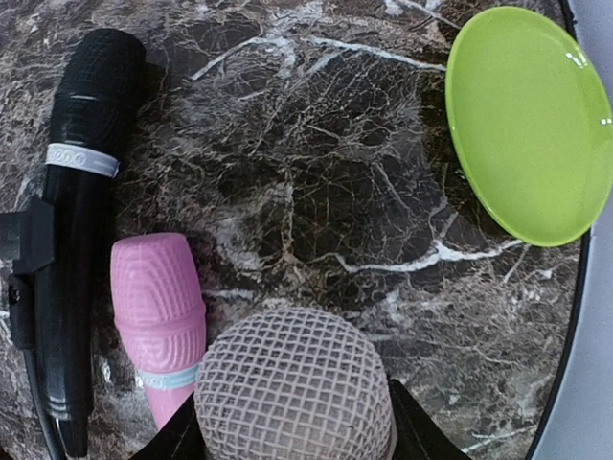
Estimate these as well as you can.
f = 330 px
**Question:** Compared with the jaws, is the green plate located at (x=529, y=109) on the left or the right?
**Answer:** Right

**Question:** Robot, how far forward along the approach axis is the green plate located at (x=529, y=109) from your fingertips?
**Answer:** About 116 millimetres

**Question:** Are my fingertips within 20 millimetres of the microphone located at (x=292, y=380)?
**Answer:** No

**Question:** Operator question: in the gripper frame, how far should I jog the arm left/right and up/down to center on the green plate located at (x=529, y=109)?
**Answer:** Right 144 millimetres / up 86 millimetres

